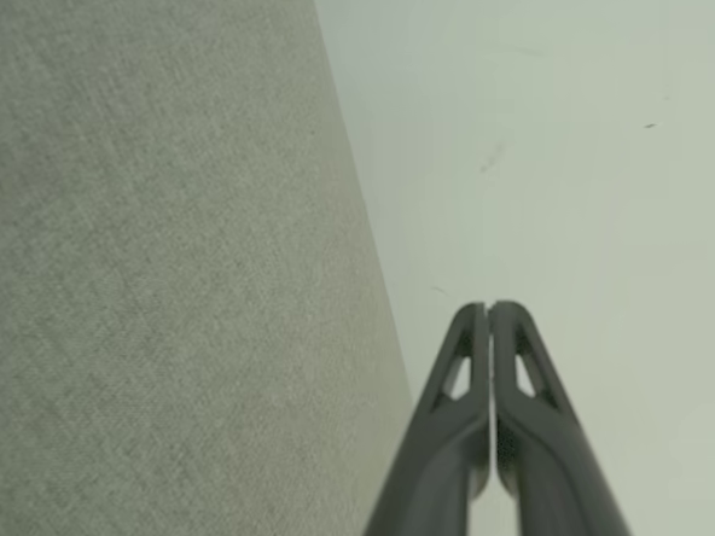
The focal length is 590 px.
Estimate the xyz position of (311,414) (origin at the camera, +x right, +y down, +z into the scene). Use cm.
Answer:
(-2.0, 6.7, 28.4)

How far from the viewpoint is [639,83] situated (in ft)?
1.58

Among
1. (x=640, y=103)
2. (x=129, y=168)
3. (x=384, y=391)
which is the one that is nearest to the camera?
(x=129, y=168)

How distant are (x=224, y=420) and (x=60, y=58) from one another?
12.5 cm

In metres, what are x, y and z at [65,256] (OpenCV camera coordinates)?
(-0.071, -0.003, 0.161)

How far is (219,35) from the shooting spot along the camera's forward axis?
8.99 inches

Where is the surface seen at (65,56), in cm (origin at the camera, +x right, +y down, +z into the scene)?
(-7.4, -5.5, 16.2)

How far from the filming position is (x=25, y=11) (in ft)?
0.50

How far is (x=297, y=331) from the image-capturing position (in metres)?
0.28

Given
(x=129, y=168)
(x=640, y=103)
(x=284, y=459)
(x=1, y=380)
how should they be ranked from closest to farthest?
(x=1, y=380)
(x=129, y=168)
(x=284, y=459)
(x=640, y=103)

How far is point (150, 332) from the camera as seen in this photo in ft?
0.62

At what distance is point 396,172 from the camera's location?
0.63 metres

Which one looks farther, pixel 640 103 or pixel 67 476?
pixel 640 103

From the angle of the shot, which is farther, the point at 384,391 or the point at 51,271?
the point at 384,391

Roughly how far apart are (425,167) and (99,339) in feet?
1.57

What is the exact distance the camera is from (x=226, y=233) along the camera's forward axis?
0.23m

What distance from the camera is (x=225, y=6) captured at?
9.18 inches

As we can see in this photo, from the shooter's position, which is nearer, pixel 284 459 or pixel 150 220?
pixel 150 220

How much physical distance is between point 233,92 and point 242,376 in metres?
0.11

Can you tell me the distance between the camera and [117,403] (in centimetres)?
17.6

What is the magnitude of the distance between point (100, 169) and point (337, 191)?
17.8cm

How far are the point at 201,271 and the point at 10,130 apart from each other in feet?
0.25

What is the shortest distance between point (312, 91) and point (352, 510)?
22.3 centimetres
